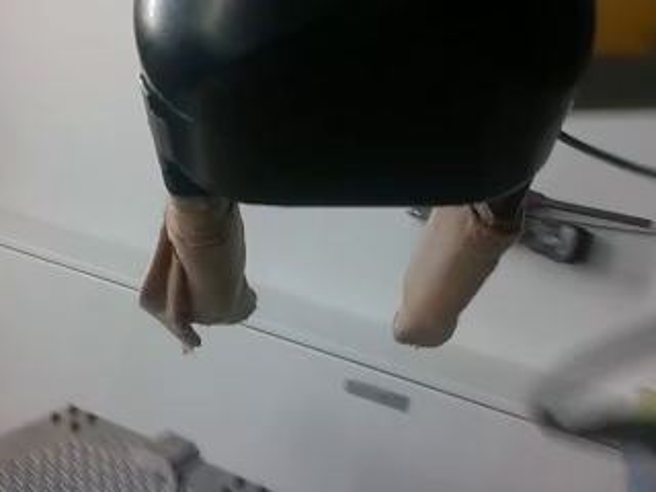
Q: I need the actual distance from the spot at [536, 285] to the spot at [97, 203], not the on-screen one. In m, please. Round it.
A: 1.1
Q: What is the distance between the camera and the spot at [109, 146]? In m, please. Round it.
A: 1.5
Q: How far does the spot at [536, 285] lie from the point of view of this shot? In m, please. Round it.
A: 1.3
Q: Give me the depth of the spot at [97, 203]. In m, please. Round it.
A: 1.6
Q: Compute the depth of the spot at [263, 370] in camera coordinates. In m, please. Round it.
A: 1.2
